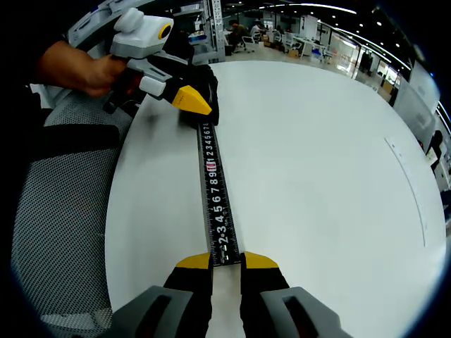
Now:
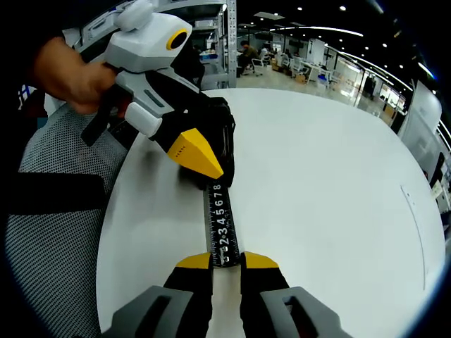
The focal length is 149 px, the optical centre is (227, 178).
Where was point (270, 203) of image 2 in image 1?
[249, 132]
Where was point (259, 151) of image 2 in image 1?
[241, 102]
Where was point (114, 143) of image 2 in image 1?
[123, 114]
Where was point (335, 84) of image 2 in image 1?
[329, 58]
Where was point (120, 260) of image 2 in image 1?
[130, 190]
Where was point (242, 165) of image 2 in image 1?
[227, 111]
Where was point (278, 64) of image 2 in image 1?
[270, 40]
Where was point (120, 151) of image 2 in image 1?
[127, 118]
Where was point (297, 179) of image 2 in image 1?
[272, 117]
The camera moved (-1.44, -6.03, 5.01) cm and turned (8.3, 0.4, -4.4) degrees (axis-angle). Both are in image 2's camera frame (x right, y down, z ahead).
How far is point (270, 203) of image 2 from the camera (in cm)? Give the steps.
In image 1: (249, 132)
Lens distortion: small
Corrected for the turn = (249, 132) rotated by (-8.3, -0.4, 4.4) degrees = (250, 156)
Shift in y = 156 - 203 = -47 px
Pixels from centre = 156 - 178 = -22 px
Depth = (focal length * move down - pixels from centre * move ahead) / shift = (149 * (-6.03) - (-22) * 5.01) / (-47) = (-898.47 - (-110.22)) / (-47) = -788.25 / (-47) = 16.8 cm
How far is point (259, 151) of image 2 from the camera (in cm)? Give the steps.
In image 1: (241, 102)
Lens distortion: too large to triangulate
Depth by eye ≈ 21.4 cm
